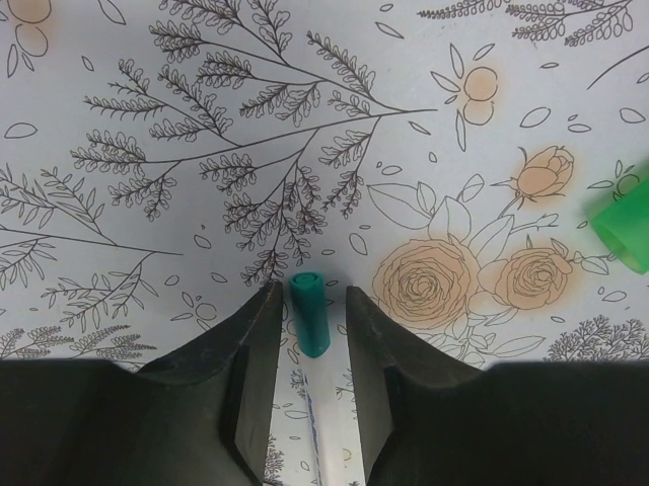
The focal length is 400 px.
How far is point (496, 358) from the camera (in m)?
0.162
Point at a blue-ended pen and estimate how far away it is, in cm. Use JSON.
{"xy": [307, 286], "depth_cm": 14.4}
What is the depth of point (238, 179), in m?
0.136
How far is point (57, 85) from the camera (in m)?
0.126
